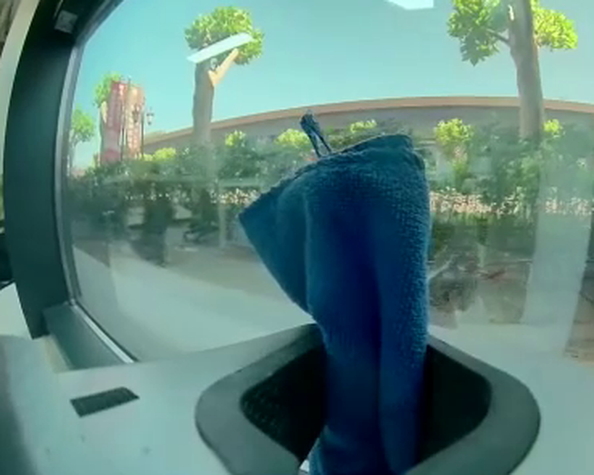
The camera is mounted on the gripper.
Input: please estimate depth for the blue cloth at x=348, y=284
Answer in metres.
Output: about 0.082m
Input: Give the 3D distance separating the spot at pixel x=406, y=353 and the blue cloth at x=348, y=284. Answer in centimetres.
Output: about 3.1cm
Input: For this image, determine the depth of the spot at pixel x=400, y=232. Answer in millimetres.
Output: about 72mm
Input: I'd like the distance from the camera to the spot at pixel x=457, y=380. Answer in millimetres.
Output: about 58mm
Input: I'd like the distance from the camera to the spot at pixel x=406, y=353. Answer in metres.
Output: about 0.072m
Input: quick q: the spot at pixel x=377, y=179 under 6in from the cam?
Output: yep
